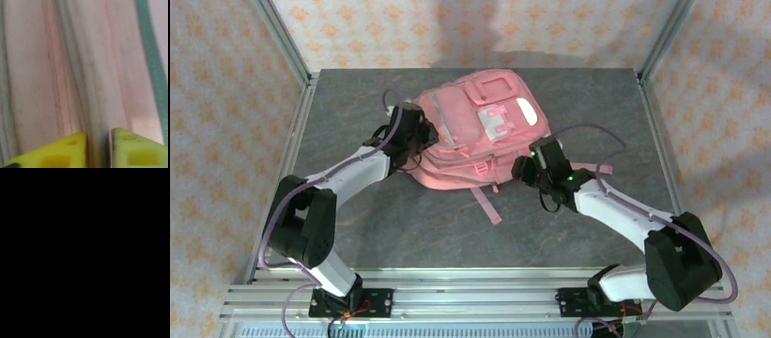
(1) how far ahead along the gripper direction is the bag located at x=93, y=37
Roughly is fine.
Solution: 36 mm
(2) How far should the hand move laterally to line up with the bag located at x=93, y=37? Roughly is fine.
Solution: left 5 mm
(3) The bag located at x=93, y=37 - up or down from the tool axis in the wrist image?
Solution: up
